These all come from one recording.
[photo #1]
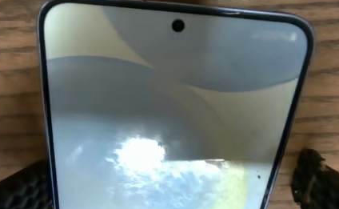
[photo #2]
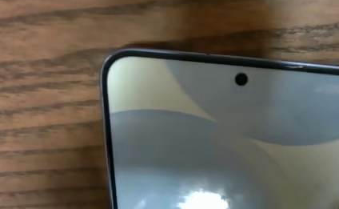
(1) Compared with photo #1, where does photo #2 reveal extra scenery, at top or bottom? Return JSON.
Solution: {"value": "top"}
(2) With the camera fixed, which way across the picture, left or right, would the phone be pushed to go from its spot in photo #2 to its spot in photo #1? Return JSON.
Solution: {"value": "left"}
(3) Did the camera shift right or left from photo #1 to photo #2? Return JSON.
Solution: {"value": "left"}
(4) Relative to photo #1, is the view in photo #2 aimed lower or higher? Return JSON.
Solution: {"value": "higher"}
